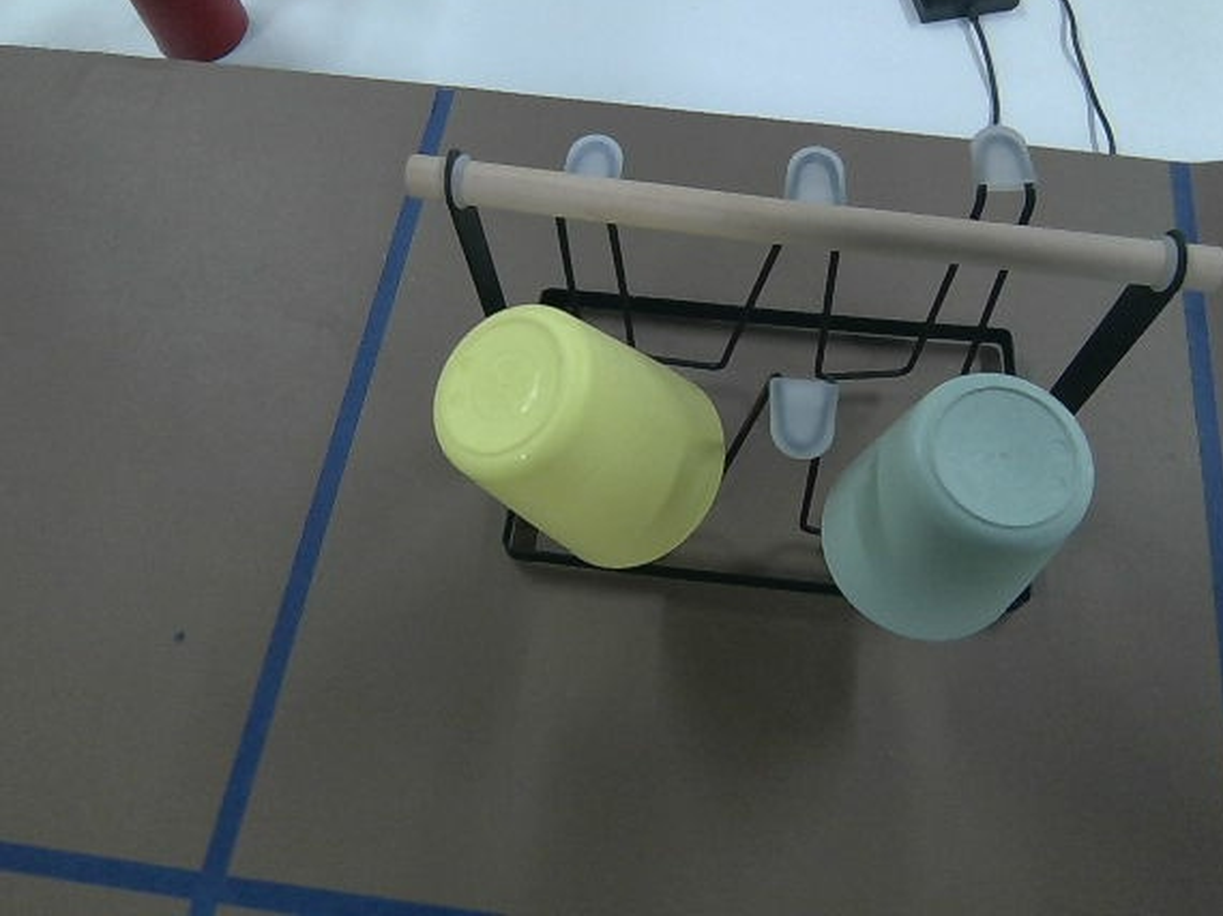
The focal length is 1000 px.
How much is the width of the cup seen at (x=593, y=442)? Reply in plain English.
Best guess: 63 millimetres.

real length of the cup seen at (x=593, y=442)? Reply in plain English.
Best guess, 103 millimetres.

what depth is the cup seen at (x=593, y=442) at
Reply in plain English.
The cup seen at (x=593, y=442) sits about 298 millimetres away.

